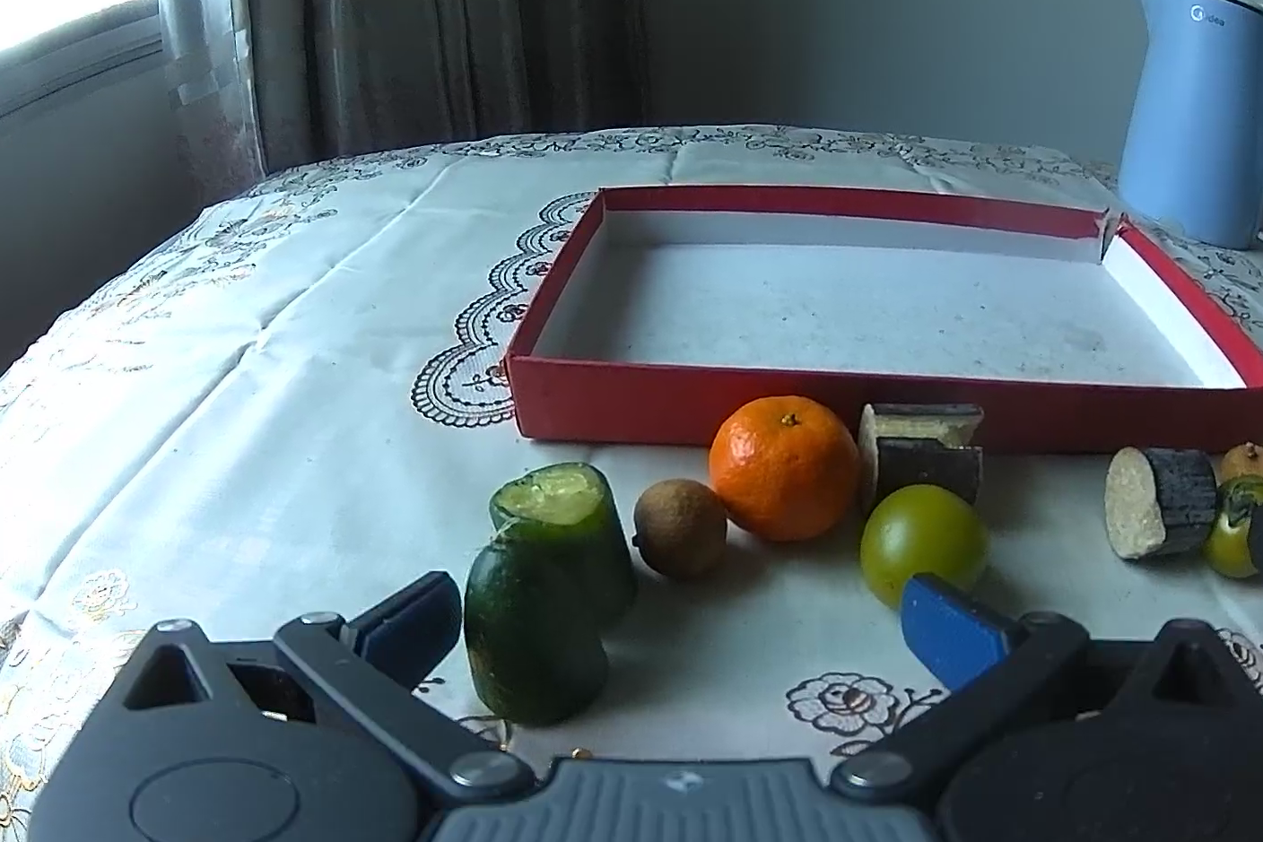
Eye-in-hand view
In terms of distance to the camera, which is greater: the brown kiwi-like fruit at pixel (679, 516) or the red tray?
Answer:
The red tray is more distant.
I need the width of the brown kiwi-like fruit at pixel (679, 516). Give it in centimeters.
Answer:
About 2.4 cm, judging by the image.
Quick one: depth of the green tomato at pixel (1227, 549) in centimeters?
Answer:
Estimated at 15.5 cm.
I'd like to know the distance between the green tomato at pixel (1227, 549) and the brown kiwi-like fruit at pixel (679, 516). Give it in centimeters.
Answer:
Roughly 17.3 cm in a straight line.
